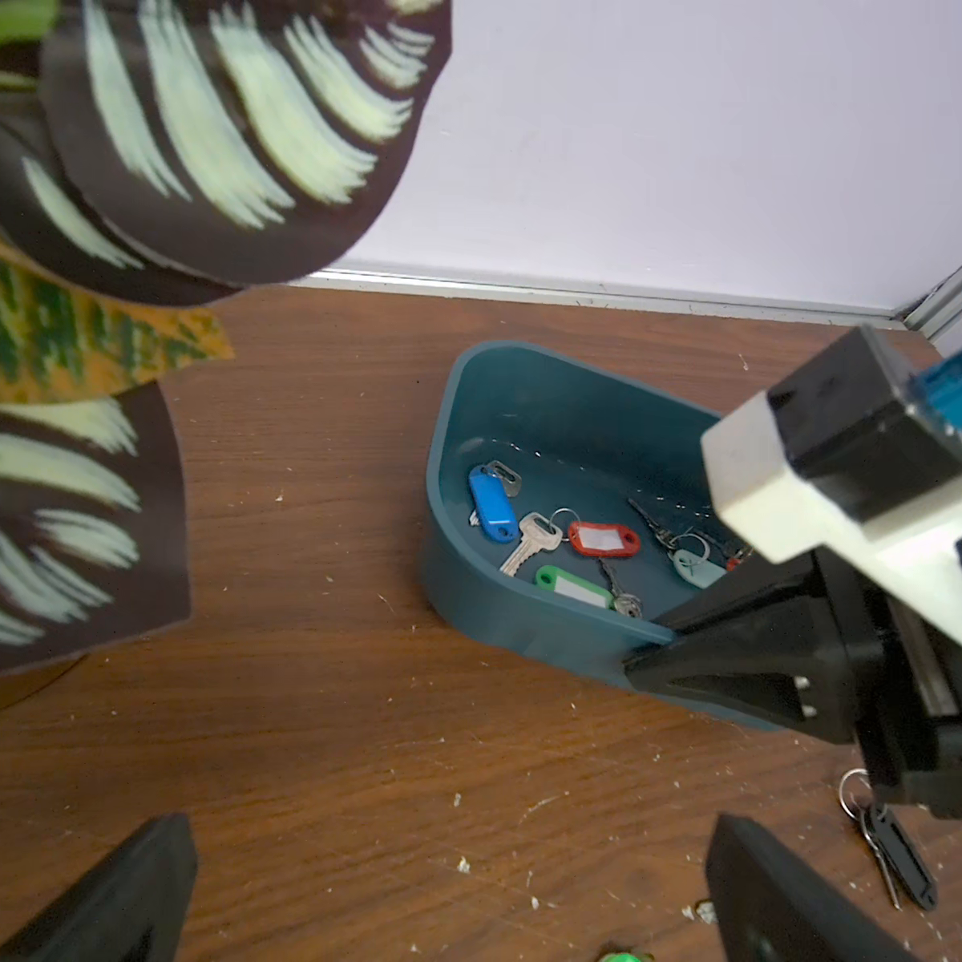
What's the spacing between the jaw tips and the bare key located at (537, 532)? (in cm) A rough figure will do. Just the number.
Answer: 23
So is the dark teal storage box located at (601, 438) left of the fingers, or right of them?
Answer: right
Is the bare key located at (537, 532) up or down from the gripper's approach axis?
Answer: down
